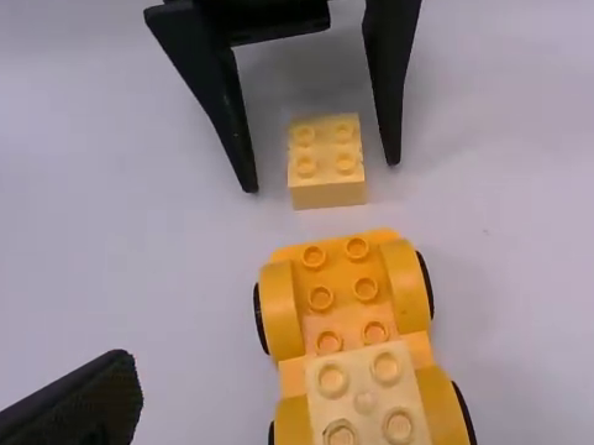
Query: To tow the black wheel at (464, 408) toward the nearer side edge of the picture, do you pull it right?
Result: yes
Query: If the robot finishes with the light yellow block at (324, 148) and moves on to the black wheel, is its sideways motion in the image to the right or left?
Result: right
